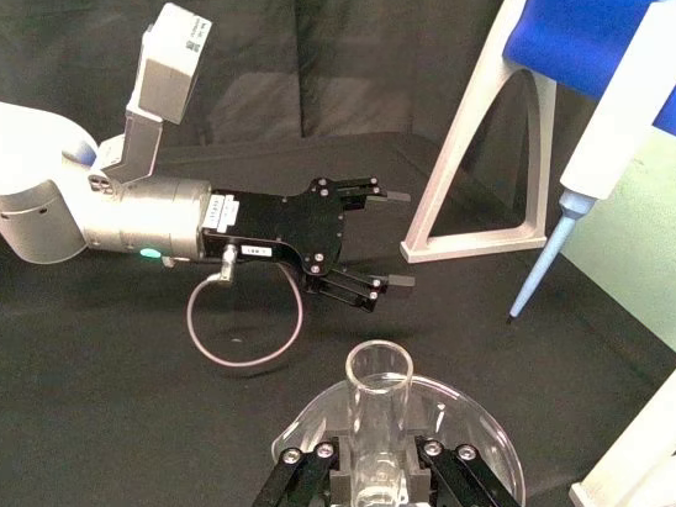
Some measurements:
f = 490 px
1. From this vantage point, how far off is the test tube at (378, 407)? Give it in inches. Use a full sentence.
Measured from the camera, the test tube at (378, 407) is 5.3 in away.
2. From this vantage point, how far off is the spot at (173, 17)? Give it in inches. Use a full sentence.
Measured from the camera, the spot at (173, 17) is 9.0 in away.
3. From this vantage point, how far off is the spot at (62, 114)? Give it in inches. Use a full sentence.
Measured from the camera, the spot at (62, 114) is 26.3 in away.
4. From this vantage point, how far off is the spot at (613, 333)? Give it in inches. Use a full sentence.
Measured from the camera, the spot at (613, 333) is 16.8 in away.
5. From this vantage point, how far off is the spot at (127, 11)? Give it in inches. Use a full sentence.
Measured from the camera, the spot at (127, 11) is 24.0 in away.
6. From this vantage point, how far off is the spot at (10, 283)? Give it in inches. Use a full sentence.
Measured from the camera, the spot at (10, 283) is 17.7 in away.
